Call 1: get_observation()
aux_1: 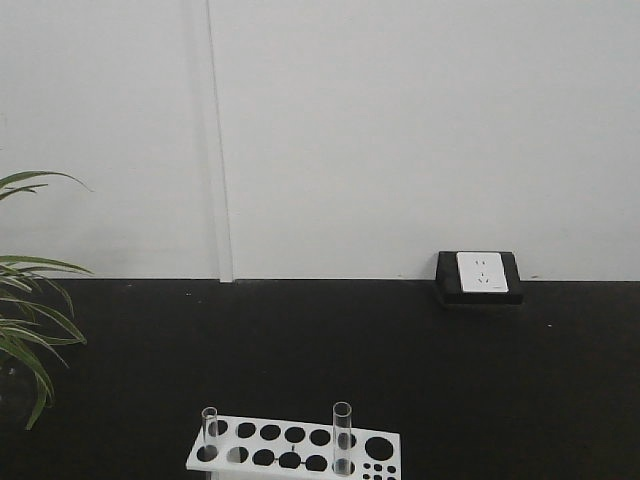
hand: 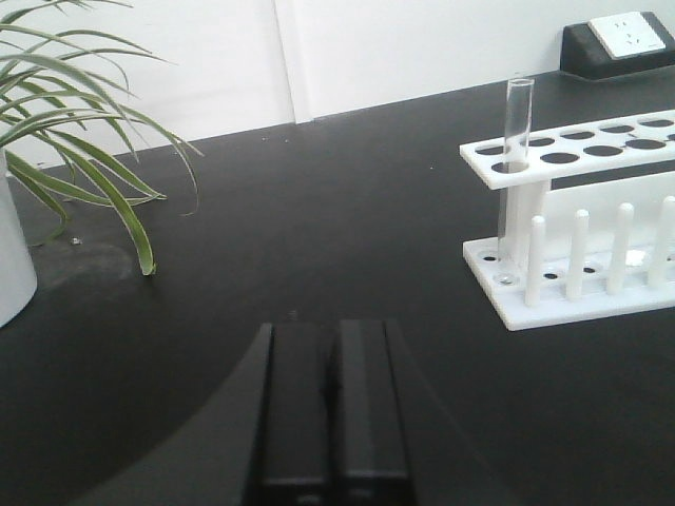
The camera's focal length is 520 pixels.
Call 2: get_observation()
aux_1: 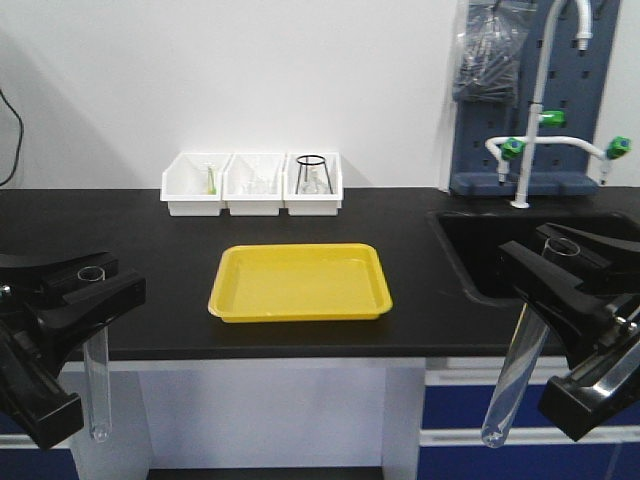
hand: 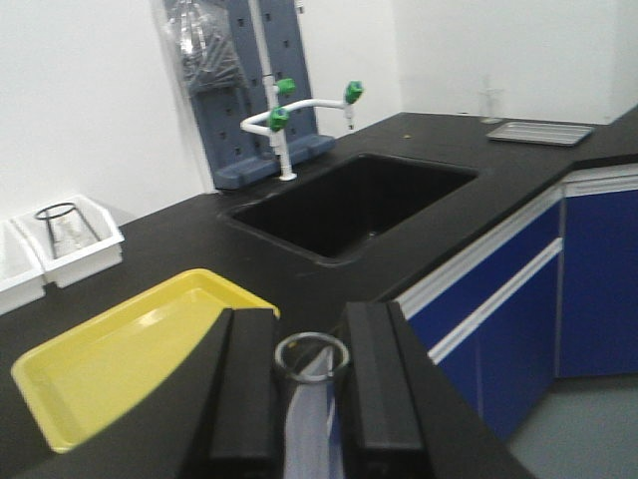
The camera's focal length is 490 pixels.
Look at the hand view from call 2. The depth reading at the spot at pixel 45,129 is 1093 mm.
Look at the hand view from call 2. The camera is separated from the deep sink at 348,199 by 1445 mm.
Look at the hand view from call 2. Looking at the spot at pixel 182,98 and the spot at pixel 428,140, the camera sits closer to the spot at pixel 182,98.
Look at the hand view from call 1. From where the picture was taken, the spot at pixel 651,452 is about 253 mm away.
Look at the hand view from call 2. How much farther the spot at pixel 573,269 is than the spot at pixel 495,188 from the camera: 229 mm.
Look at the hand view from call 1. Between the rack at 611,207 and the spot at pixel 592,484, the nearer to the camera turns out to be the spot at pixel 592,484.
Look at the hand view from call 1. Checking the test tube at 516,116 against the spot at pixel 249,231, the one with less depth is the test tube at 516,116.
